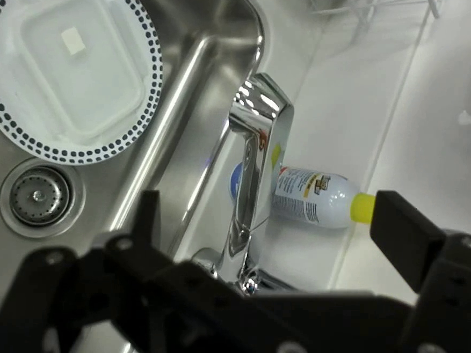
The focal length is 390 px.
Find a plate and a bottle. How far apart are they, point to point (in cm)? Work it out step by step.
Plate: at (67, 50), depth ≈ 52.3 cm
Bottle: at (318, 199), depth ≈ 46.1 cm
Gap across the image ≈ 36.7 cm
Depth gap = 52.3 - 46.1 = 6.2 cm
Total distance = √(gap across the image² + depth gap²) = √(36.7² + 6.2²) = 37.2 cm
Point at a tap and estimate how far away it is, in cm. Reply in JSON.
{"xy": [260, 115], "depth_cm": 33.7}
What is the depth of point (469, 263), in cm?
10.5
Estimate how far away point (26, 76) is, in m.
0.499
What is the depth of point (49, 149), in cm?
53.3
